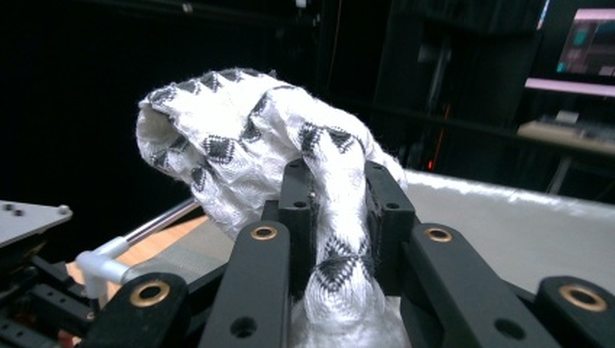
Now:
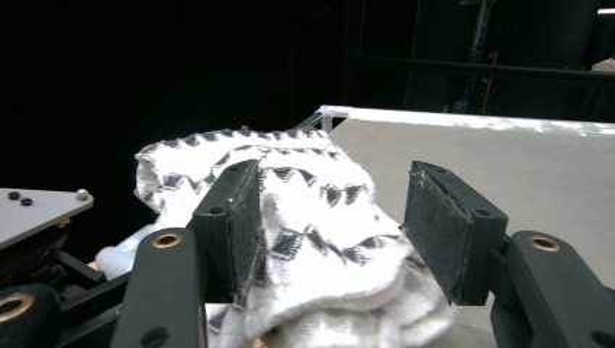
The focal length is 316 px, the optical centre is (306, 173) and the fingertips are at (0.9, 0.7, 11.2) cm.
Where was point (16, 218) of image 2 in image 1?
[9, 225]
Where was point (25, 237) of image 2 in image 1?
[16, 240]
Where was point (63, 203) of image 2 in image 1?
[46, 215]
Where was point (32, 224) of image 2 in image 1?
[22, 230]
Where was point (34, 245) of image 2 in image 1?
[20, 247]
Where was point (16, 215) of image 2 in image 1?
[8, 222]
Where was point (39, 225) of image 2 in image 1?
[28, 232]
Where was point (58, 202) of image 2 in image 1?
[43, 214]
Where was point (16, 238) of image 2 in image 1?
[10, 241]
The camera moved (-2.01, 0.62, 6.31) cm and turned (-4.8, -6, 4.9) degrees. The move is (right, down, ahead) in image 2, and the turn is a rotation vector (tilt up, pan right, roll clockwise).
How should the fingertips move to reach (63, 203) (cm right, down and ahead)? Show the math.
Match in image 1: (46, 215)
Lens distortion: small
Corrected for the turn = (46, 215) rotated by (4.8, 6, -4.9) degrees = (102, 205)
Disparity in x = 102 - 63 = 39 px
Pixels from centre = 102 - 306 = -204 px
Depth = (focal length * move right - pixels from centre * move ahead) / disparity = (316 * (-2.01) - (-204) * 6.31) / 39 = (-635.16 - (-1287.24)) / 39 = 652.08 / 39 = 16.7 cm
Right of the camera ≈ -13.0 cm
Down from the camera ≈ 1.6 cm
Offset = (right, down, depth) - fingertips = (-13.0, 1.6, 16.7) - (0.9, 0.7, 11.2) = (-13.9, 0.9, 5.5) cm
Is that point where the fingertips would close? no
